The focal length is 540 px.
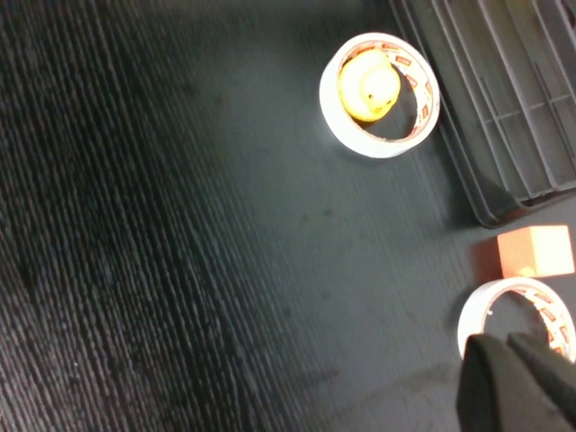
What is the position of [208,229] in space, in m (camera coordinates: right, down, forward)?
(-0.052, 0.001, 0.367)

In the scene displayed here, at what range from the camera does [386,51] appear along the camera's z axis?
0.429 metres

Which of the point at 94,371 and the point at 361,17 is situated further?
the point at 361,17

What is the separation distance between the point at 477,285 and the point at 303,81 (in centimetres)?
20.6

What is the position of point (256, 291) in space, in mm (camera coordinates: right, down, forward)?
(-20, 43, 369)

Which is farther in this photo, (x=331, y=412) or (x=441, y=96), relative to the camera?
(x=441, y=96)

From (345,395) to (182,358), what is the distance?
0.115 m

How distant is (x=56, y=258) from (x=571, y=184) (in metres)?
0.353

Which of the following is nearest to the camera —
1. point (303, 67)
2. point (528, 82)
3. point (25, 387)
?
point (25, 387)

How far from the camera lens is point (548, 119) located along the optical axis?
47.1 cm

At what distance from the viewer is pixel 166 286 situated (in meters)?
0.351

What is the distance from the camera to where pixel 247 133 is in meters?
0.389

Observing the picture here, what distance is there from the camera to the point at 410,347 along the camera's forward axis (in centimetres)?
39.9

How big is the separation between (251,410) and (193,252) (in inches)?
4.30

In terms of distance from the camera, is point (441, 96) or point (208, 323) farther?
point (441, 96)

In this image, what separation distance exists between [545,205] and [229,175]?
255 millimetres

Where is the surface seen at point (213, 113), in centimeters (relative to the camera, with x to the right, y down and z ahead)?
(-5.1, -8.0, 38.3)

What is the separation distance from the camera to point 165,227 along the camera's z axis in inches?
14.08

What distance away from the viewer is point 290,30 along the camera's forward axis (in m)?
0.414

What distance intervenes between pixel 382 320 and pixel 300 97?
17.5 cm

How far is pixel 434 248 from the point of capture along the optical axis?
16.55 inches

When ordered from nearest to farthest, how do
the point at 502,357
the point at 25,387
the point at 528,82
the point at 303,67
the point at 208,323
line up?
the point at 502,357, the point at 25,387, the point at 208,323, the point at 303,67, the point at 528,82

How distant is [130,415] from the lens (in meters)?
0.331
